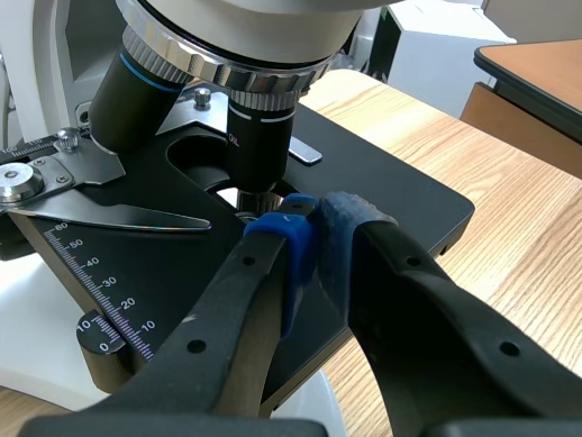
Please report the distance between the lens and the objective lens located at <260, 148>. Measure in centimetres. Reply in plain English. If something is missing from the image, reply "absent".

It's roughly 14.8 centimetres from the lens.

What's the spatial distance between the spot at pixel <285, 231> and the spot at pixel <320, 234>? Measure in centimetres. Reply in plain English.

approx 2.3 centimetres

